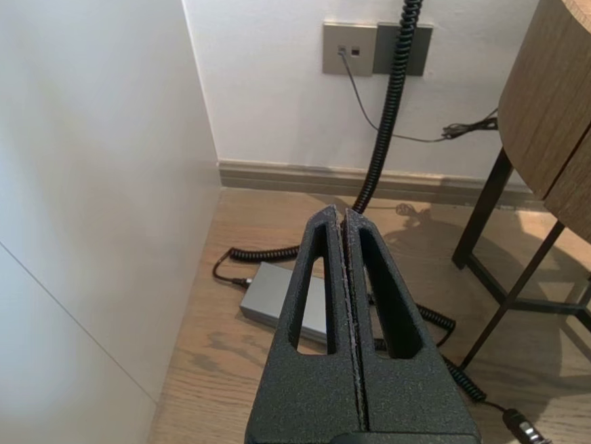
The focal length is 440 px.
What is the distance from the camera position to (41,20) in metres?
0.396

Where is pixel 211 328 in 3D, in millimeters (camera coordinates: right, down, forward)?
(-154, 195, 798)

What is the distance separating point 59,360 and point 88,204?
168mm

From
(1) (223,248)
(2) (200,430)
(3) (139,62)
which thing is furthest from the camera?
(1) (223,248)

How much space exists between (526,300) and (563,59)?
1.486ft

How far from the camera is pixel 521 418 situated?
2.049 ft

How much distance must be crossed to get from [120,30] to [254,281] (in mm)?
451

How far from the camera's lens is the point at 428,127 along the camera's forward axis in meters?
0.822

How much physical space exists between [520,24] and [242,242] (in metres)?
0.615

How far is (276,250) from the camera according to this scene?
35.42 inches

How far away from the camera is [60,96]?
429mm

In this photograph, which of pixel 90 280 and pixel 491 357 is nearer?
pixel 90 280

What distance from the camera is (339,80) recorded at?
2.525 feet

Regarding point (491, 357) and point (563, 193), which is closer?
point (563, 193)

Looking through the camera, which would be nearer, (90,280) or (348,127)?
(90,280)

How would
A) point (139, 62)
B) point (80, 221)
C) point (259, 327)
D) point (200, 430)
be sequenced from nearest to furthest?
1. point (80, 221)
2. point (139, 62)
3. point (200, 430)
4. point (259, 327)

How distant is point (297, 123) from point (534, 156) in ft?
1.675

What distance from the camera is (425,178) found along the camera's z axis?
3.013 ft

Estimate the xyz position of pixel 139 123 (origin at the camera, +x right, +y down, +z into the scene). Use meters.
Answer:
(-0.207, -0.130, 0.592)

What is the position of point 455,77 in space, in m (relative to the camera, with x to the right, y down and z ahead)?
(0.266, -0.239, 0.734)

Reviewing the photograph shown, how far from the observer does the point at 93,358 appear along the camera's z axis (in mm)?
520

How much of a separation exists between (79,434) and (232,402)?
10.43 inches

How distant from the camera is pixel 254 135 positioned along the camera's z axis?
0.898m
